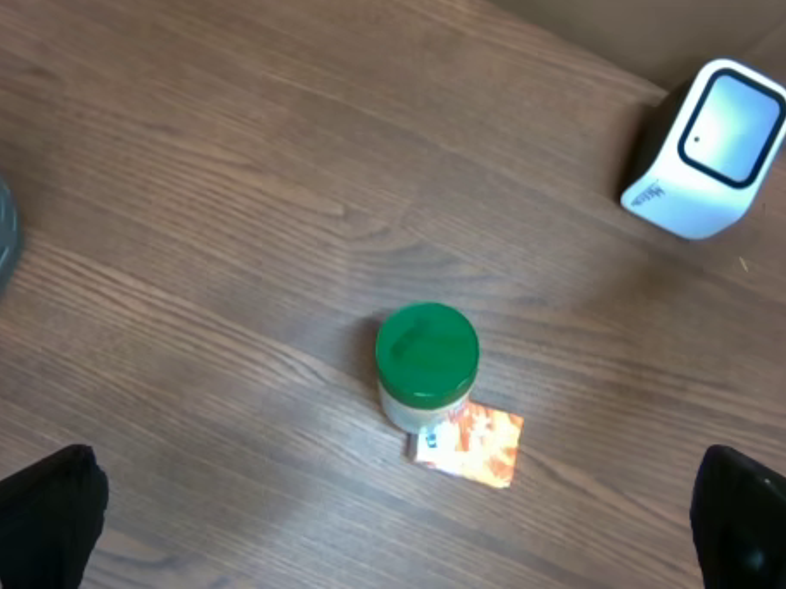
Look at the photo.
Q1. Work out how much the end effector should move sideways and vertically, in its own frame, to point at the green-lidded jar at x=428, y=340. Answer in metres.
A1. 0.034 metres to the right / 0.118 metres down

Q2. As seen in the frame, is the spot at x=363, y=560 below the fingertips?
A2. yes

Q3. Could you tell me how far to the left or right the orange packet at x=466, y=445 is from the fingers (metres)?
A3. 0.067 metres to the right

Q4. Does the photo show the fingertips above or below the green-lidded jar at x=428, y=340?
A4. below

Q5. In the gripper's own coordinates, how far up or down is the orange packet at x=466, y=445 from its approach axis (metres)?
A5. 0.213 metres down

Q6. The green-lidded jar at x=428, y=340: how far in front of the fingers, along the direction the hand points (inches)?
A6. ~9.1 inches

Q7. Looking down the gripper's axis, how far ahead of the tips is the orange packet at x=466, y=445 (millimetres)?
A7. ~240 millimetres

